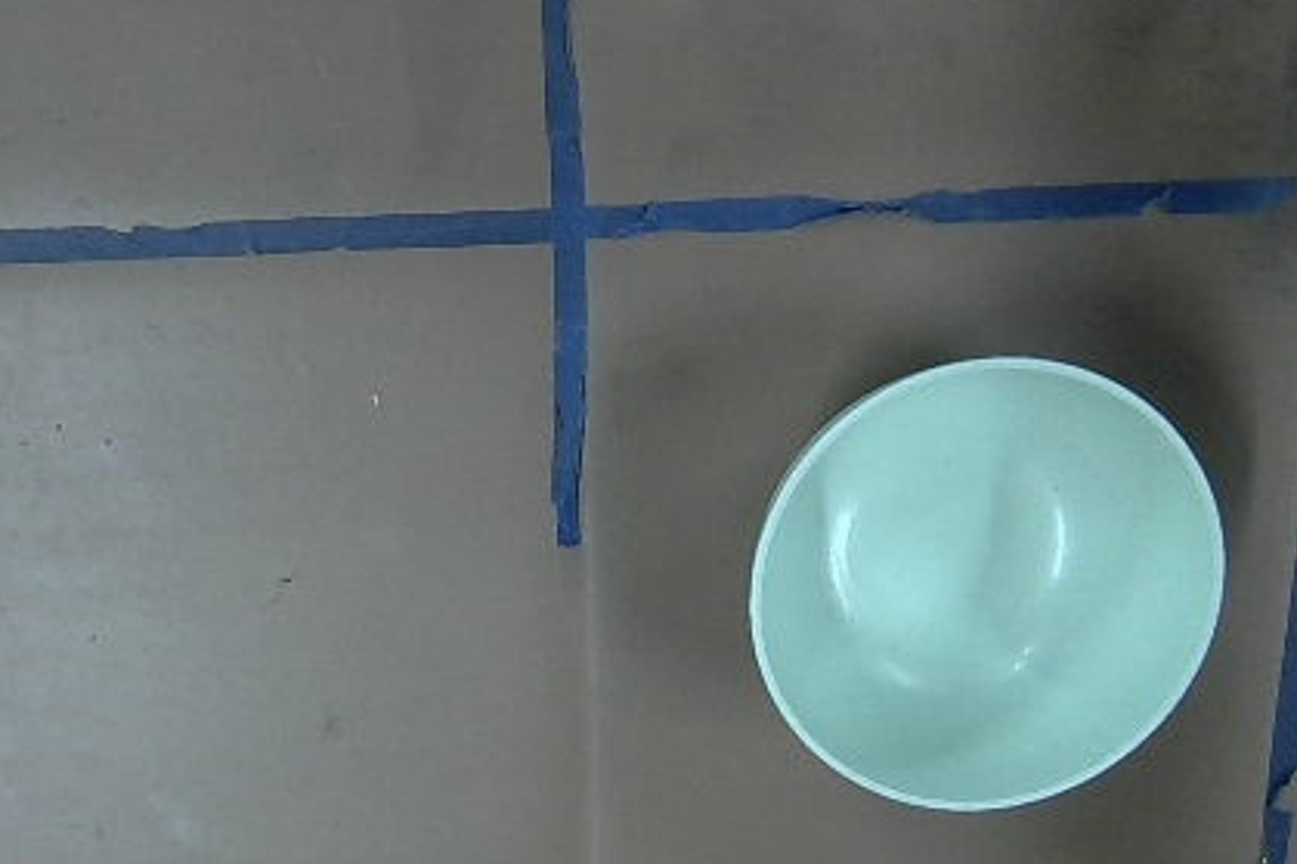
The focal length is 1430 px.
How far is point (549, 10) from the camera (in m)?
0.416
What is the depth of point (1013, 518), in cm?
45.2
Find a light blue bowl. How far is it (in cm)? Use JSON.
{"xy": [989, 577], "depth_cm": 45.8}
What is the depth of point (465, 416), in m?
0.449
